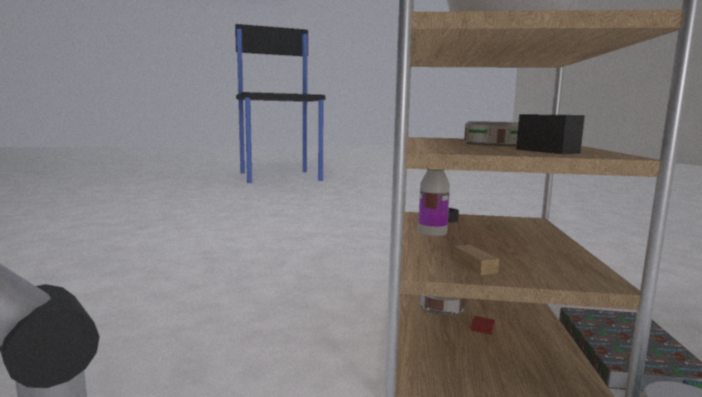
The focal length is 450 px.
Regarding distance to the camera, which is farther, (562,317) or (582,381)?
(562,317)

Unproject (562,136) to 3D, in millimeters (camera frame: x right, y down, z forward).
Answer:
(249, -74, 527)

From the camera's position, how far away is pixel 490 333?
717 millimetres

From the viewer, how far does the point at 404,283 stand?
20.96 inches

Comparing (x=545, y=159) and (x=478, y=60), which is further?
(x=478, y=60)

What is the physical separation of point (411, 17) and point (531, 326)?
545 mm

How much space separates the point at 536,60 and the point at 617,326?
455 millimetres

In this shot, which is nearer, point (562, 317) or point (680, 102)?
point (680, 102)

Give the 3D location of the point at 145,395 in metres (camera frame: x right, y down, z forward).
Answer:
(-0.264, 0.253, 0.575)

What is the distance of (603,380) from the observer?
2.036 feet

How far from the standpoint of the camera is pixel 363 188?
220.5cm

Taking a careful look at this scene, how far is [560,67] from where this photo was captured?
81.6 centimetres

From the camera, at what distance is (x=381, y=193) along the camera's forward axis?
2.098m

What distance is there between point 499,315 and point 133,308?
66.5 cm

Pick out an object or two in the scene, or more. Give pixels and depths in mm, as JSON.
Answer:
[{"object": "block", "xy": [550, 133], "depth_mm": 541}, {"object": "book", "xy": [615, 343], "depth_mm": 678}]

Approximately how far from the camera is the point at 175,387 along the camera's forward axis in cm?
59.3

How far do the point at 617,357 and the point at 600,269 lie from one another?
155mm

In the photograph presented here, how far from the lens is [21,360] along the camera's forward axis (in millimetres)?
369
